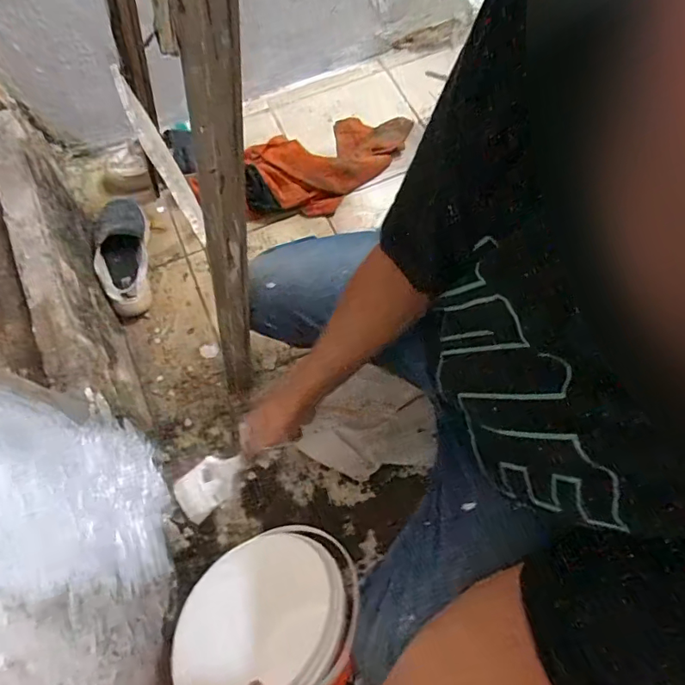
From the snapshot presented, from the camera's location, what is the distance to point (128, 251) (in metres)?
0.966

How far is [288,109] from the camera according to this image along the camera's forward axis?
1.137 metres

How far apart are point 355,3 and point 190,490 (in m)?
1.041

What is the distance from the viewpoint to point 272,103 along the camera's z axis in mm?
1143

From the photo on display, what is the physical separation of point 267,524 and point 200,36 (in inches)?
27.88

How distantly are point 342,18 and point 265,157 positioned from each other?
0.377 meters

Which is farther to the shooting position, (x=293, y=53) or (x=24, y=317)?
(x=293, y=53)

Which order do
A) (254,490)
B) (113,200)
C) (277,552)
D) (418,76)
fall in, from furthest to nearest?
(418,76), (113,200), (254,490), (277,552)

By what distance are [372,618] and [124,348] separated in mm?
686

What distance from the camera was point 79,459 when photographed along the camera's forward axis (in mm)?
601

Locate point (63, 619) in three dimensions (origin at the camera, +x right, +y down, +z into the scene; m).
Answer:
(-0.263, 0.260, 0.455)

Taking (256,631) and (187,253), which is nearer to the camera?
(256,631)

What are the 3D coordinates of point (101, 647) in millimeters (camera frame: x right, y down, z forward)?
(-245, 311, 494)

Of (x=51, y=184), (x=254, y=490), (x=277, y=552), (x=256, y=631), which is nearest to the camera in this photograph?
(x=256, y=631)

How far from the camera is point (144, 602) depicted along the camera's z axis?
62.6 centimetres

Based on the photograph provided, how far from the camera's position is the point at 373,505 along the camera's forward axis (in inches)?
32.26

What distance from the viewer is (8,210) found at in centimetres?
80.9

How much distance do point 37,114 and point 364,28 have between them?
725mm

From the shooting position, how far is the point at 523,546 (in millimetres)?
393

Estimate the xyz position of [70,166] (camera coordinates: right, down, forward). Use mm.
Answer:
(-602, -389, 1070)

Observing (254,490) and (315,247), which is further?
(254,490)

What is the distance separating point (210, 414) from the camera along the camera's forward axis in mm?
882

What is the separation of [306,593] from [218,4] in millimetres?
705
